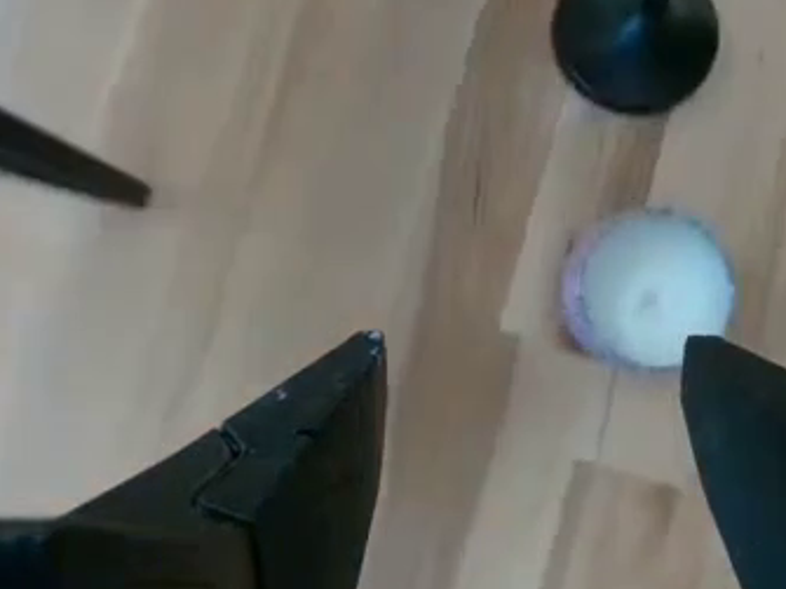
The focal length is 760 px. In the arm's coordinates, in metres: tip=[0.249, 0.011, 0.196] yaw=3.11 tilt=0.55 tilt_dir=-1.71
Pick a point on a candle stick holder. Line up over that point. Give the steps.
Candle stick holder: pixel (637, 12)
Where the gripper would land: (464, 397)
Gap right in the image: about 0.066 m
Gap up in the image: about 0.148 m
Image right, in the arm's axes = (cos(yaw), sin(yaw)) = (cos(3.11), sin(3.11)) = (-1.000, 0.032)
Image up, in the arm's axes = (-sin(yaw), cos(yaw)) = (-0.032, -1.000)
Move = gap right * image right + gap up * image up = 0.066 * (-1.000, 0.032) + 0.148 * (-0.032, -1.000) = (-0.071, -0.146) m
Target = tip + move = (0.249, 0.011) + (-0.071, -0.146) = (0.178, -0.135) m
Length of the move = sqrt((-0.071)^2 + (-0.146)^2) = 0.162 m
Lined up already (within 0.02 m)? 0.162 >= 0.02, so no
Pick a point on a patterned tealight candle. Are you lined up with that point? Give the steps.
Patterned tealight candle: pixel (646, 278)
Where the gripper would land: (464, 397)
Gap right in the image: about 0.066 m
Gap up in the image: about 0.042 m
Image right, in the arm's axes = (cos(yaw), sin(yaw)) = (cos(3.11), sin(3.11)) = (-1.000, 0.032)
Image up, in the arm's axes = (-sin(yaw), cos(yaw)) = (-0.032, -1.000)
Move = gap right * image right + gap up * image up = 0.066 * (-1.000, 0.032) + 0.042 * (-0.032, -1.000) = (-0.067, -0.040) m
Target = tip + move = (0.249, 0.011) + (-0.067, -0.040) = (0.182, -0.029) m
Length of the move = sqrt((-0.067)^2 + (-0.040)^2) = 0.078 m
Lined up (within 0.02 m)? 0.078 >= 0.02, so no
